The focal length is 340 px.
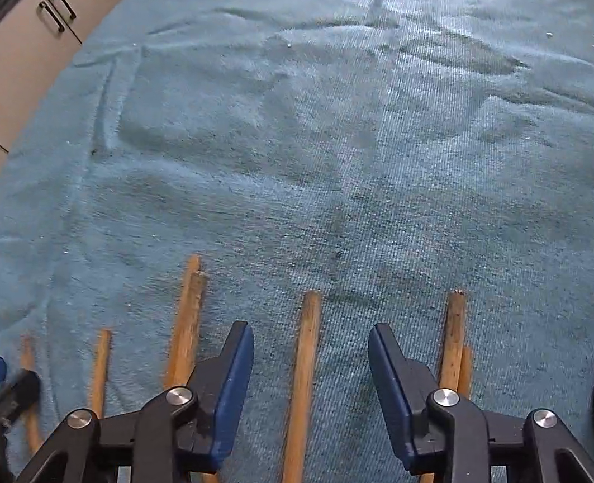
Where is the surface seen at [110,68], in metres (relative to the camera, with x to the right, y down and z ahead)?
(-0.154, -0.142, 0.226)

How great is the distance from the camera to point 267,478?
0.116 m

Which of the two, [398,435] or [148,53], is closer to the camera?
[398,435]

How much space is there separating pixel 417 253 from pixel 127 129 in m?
0.186

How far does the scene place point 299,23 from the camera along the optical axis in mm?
201

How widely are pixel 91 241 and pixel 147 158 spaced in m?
0.057

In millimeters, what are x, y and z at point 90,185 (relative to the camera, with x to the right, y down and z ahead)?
(-128, -34, 183)

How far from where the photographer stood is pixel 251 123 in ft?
0.574

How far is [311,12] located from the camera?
20.5cm

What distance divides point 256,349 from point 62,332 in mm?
115

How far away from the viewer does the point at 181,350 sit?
0.136 m

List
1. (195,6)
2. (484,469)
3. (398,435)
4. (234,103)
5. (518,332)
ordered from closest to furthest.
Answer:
(484,469), (398,435), (518,332), (234,103), (195,6)

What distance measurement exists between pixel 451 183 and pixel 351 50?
0.104 m

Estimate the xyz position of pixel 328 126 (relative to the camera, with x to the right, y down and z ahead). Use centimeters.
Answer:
(1.5, -5.8, 16.6)

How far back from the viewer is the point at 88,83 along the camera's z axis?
0.744ft

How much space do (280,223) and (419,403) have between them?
0.324ft

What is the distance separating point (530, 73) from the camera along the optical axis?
158mm

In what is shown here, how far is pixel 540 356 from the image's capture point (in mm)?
112

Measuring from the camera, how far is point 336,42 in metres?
0.188

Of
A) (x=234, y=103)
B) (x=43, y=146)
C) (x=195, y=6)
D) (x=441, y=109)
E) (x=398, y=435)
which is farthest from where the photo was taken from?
(x=195, y=6)

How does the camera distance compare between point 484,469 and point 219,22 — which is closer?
point 484,469

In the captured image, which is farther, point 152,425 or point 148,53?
point 148,53

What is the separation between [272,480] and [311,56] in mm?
222
